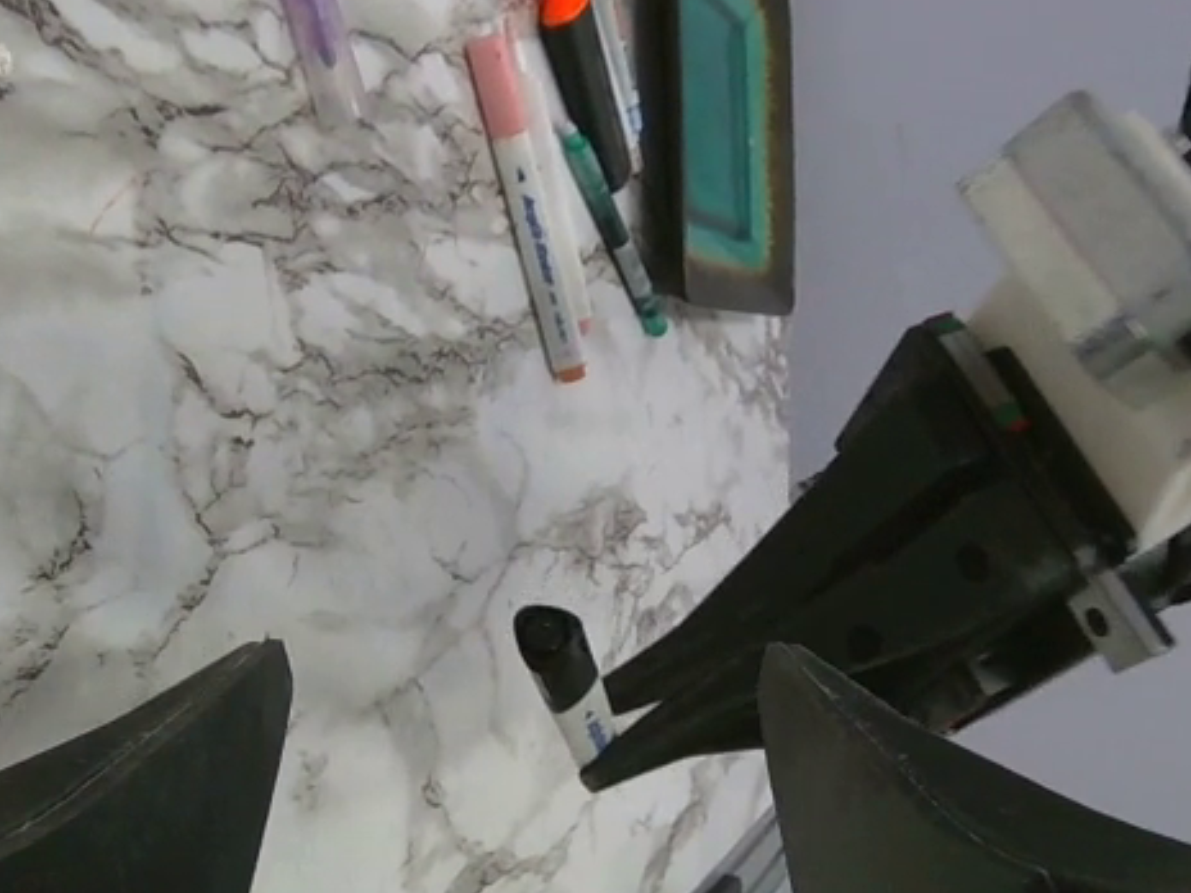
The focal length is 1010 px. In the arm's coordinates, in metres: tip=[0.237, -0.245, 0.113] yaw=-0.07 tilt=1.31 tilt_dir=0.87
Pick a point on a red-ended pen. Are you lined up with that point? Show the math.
Red-ended pen: pixel (568, 26)
Going straight down, the gripper lands at: (55, 650)
Error right in the image ≈ 0.194 m
Error up in the image ≈ 0.212 m
Image right, in the arm's axes = (cos(yaw), sin(yaw)) = (cos(-0.07), sin(-0.07)) = (0.998, -0.070)
Image up, in the arm's axes = (-sin(yaw), cos(yaw)) = (0.070, 0.998)
Move = error right · image right + error up · image up = 0.194 · (0.998, -0.070) + 0.212 · (0.070, 0.998) = (0.208, 0.198) m
New position = tip + move = (0.237, -0.245) + (0.208, 0.198) = (0.445, -0.047) m
Length of the move = √(0.208² + 0.198²) = 0.287 m
Lined up (within 0.02 m)? 0.287 ≥ 0.02, so no
